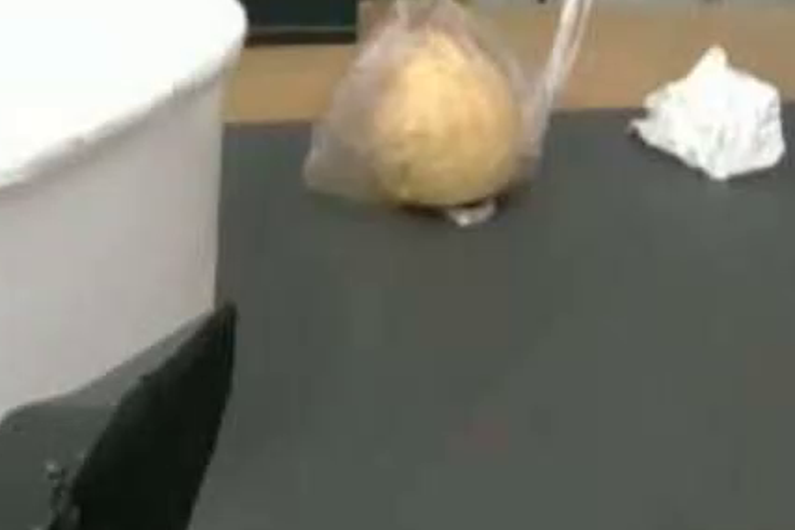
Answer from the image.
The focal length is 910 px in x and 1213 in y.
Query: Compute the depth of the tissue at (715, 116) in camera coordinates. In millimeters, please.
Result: 488 millimeters
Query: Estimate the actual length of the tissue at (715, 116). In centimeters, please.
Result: 6.9 centimeters
